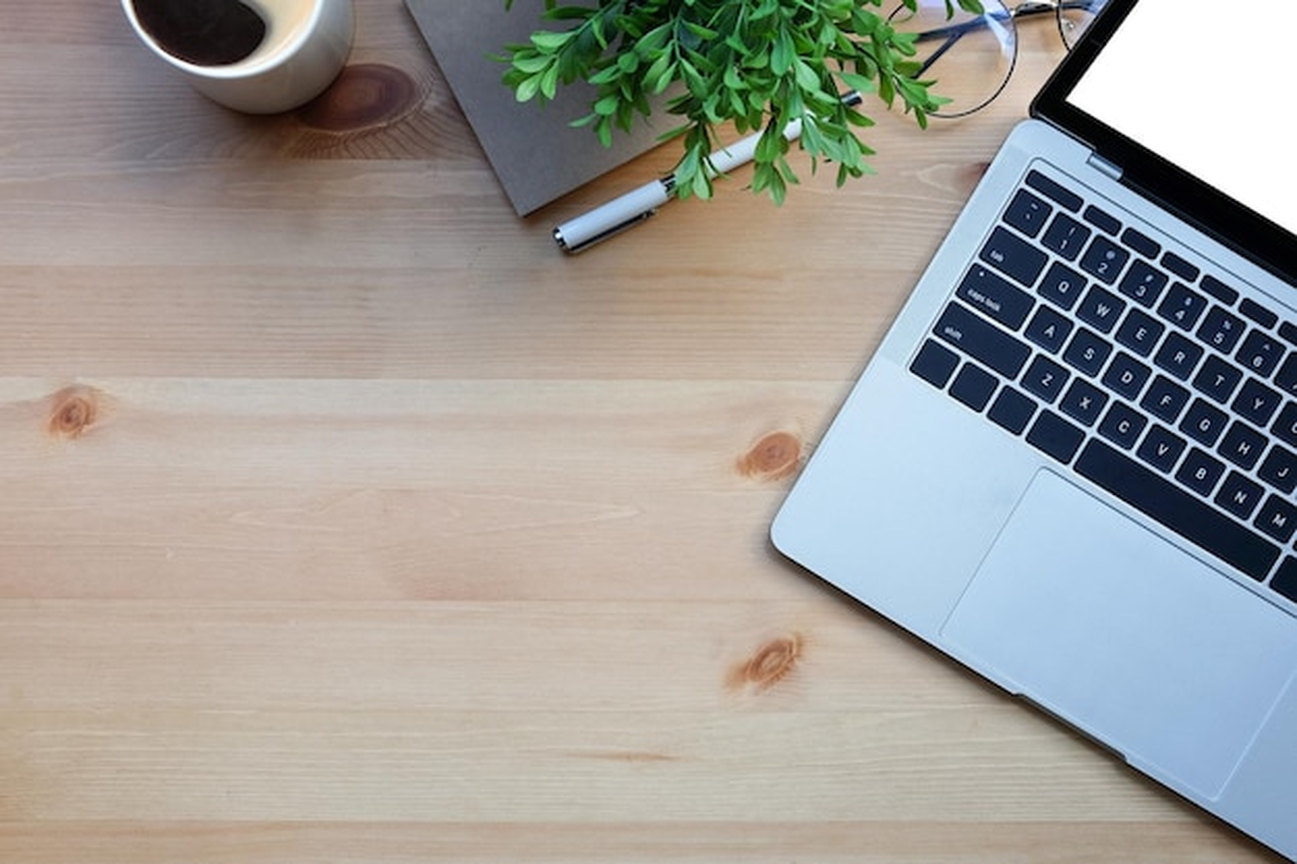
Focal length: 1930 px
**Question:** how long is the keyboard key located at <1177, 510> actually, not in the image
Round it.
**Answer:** around 9 centimeters

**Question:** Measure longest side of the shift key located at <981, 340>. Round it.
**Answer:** around 4 centimeters

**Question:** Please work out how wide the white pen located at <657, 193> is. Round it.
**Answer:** around 1 centimeter

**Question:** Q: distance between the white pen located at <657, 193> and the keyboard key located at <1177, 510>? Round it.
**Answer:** around 25 centimeters

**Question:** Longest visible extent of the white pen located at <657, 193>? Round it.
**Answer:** around 14 centimeters

